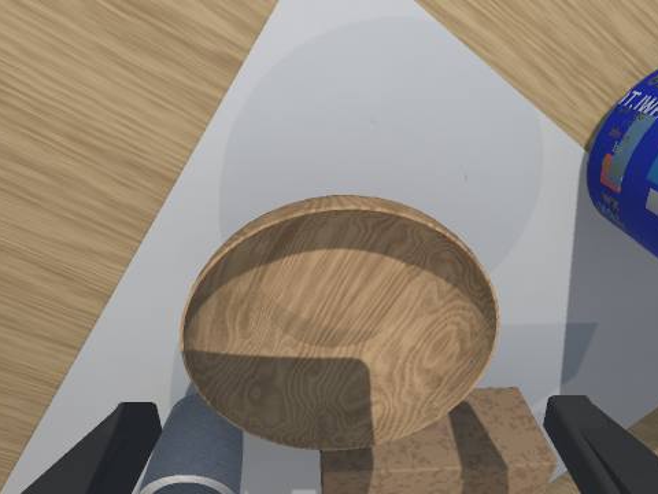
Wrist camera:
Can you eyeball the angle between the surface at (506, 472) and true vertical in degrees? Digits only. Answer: 88
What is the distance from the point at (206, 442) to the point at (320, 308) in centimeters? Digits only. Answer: 7.4
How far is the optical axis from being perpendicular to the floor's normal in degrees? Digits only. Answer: 60
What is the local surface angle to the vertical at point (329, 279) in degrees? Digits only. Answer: 90
